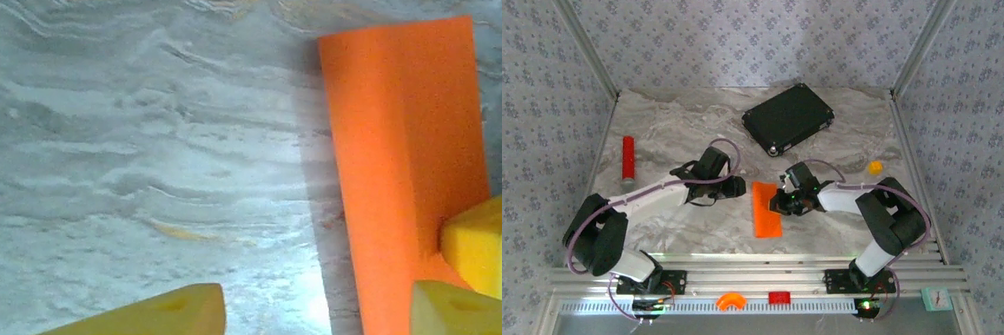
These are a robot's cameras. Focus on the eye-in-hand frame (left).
> Ignoring left-right and up-down, how far ahead of the fingers along the gripper's axis is the paper seen at (403, 192), in meters? Number only.
0.094
> The gripper needs to line up with the paper seen at (403, 192); what side-to-side move does that take, in meters?
right: 0.037
